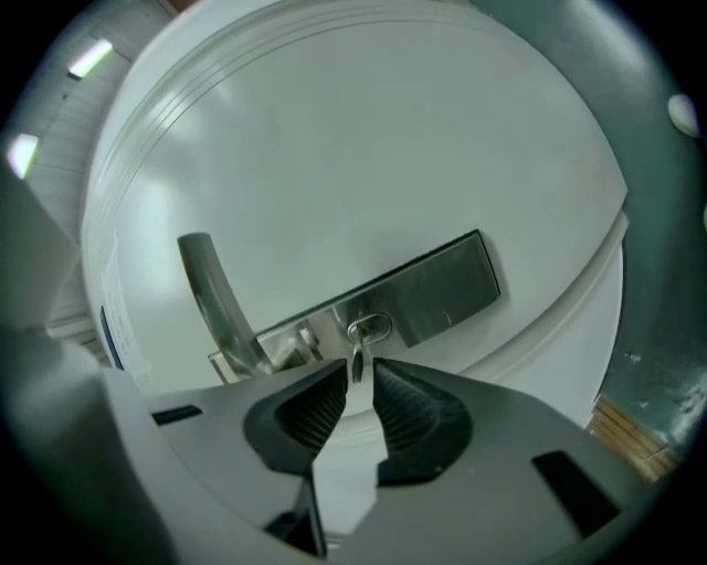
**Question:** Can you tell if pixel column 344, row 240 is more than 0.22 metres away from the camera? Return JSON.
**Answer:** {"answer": false}

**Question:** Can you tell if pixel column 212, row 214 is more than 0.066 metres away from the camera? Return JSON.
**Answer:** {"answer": true}

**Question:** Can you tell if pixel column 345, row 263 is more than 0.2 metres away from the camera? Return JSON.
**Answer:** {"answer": false}

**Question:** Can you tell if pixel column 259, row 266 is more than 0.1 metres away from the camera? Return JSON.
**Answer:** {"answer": true}

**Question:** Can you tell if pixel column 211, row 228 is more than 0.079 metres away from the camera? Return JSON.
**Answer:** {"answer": true}

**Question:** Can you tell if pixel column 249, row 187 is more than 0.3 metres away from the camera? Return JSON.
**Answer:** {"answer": false}

